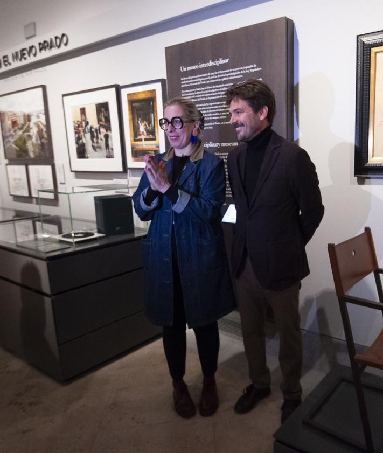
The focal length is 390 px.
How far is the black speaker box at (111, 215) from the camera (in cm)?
282.8
